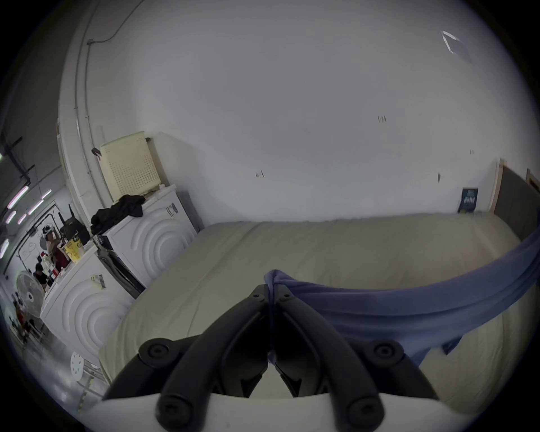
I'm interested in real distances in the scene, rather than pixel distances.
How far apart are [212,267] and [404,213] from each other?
0.998 m

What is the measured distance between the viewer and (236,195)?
97.7 centimetres

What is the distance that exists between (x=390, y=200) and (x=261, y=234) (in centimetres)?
69.1

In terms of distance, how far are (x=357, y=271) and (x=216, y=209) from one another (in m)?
0.970

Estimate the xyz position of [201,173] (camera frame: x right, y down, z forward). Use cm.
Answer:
(-45.5, -28.9, 97.6)

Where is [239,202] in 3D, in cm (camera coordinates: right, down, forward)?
(-19.7, -8.9, 100.5)

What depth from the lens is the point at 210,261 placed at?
0.697 m

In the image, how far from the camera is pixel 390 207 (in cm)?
67.9

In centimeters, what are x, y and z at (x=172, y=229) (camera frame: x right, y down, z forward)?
(-64.5, 8.6, 92.8)

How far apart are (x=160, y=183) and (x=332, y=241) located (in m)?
1.238

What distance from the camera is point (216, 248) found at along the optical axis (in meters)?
0.780

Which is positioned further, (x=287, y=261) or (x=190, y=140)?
(x=190, y=140)

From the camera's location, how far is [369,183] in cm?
66.9

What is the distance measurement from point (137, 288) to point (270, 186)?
995 millimetres

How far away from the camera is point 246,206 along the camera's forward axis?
1002mm

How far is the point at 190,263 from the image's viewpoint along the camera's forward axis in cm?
71.8

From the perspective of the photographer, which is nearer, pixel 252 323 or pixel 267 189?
pixel 252 323

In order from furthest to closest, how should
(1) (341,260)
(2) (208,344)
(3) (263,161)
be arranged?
(3) (263,161), (1) (341,260), (2) (208,344)

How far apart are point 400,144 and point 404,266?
0.523 m

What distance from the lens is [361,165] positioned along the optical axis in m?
0.640

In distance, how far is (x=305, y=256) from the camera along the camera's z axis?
0.592 meters

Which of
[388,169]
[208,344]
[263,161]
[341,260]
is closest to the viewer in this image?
[208,344]
